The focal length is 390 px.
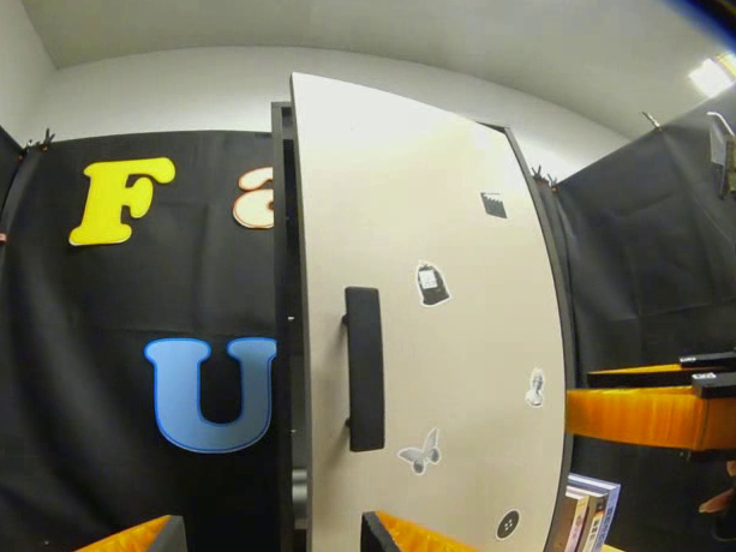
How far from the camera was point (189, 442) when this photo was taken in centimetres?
72.7

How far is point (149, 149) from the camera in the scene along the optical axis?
3.286 ft

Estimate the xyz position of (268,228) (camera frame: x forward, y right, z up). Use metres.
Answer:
(1.002, -0.261, 0.149)

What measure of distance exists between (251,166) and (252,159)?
3.4 centimetres

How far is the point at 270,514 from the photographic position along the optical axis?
0.706 m

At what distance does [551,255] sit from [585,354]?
3.075 feet

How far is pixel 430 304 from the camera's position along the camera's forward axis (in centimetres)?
38.1

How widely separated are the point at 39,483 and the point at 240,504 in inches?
20.77

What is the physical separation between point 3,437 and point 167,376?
1.615 feet

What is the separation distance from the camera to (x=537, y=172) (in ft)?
5.095

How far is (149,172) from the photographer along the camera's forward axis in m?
0.965

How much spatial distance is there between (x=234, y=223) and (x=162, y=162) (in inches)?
13.32

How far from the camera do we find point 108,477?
619 millimetres

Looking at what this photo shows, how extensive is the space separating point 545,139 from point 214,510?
2.165 m

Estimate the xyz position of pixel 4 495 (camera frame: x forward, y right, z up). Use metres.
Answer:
(0.451, -0.845, -0.573)

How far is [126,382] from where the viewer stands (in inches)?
28.78

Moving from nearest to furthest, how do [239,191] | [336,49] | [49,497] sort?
[49,497] → [239,191] → [336,49]

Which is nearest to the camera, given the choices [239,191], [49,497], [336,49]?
[49,497]

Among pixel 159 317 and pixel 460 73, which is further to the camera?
pixel 460 73

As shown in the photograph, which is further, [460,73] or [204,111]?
[460,73]

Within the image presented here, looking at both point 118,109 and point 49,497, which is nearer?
point 49,497

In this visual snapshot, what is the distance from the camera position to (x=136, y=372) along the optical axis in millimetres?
748

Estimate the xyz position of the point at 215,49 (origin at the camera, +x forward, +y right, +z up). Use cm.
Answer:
(140.5, -59.2, 123.9)
